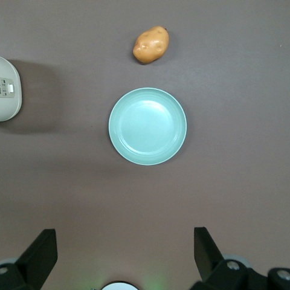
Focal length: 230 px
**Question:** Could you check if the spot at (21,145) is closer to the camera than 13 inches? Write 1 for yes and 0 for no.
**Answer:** 0

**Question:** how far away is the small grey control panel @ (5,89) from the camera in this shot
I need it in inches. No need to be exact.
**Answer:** The small grey control panel @ (5,89) has a depth from the camera of 20 inches.

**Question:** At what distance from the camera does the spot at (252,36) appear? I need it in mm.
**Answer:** From the viewpoint of this photo, the spot at (252,36) is 573 millimetres away.

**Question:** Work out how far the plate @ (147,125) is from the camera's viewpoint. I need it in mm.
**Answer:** The camera is separated from the plate @ (147,125) by 606 millimetres.

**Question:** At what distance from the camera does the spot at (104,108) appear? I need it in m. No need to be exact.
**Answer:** The distance between the lens and the spot at (104,108) is 0.61 metres.

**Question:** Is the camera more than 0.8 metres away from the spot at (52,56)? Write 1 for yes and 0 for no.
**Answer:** 0

